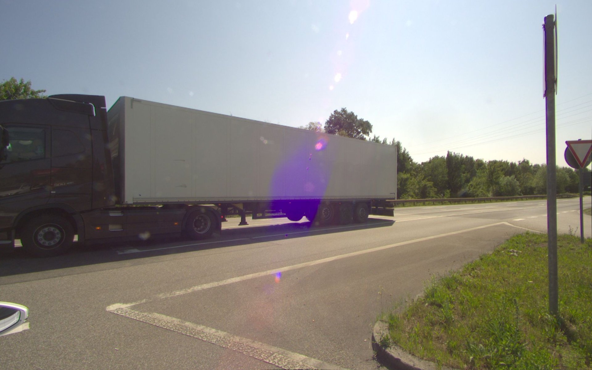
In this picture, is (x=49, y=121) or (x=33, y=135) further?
(x=33, y=135)

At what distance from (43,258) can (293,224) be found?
9356 mm

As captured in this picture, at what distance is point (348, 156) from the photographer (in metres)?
14.3

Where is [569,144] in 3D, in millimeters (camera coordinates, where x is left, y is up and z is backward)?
(-7340, 1193, -8121)

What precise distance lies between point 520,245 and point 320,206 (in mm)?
7241

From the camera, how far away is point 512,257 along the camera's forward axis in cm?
651

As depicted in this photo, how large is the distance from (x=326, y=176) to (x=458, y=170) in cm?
6279

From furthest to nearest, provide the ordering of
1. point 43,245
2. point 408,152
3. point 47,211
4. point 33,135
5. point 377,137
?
point 408,152, point 377,137, point 33,135, point 47,211, point 43,245

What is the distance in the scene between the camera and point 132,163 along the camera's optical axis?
8.37m

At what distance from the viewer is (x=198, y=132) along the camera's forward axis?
9567 millimetres

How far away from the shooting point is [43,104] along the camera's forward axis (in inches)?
283

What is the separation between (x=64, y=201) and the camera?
731 cm

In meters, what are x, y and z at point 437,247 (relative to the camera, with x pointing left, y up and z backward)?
(-3.91, -1.51, -8.39)

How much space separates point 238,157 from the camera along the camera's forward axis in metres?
10.5

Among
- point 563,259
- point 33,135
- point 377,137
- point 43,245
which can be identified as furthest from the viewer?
point 377,137

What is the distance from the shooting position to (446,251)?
25.5 feet

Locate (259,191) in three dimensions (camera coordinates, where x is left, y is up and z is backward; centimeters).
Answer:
(134, -3, -1108)

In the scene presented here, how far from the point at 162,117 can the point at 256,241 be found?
450cm

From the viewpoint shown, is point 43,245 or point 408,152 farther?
point 408,152

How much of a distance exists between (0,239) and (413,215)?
19319mm

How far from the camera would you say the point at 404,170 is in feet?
193

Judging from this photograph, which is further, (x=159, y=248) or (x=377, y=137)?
(x=377, y=137)

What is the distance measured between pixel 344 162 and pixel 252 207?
501 cm
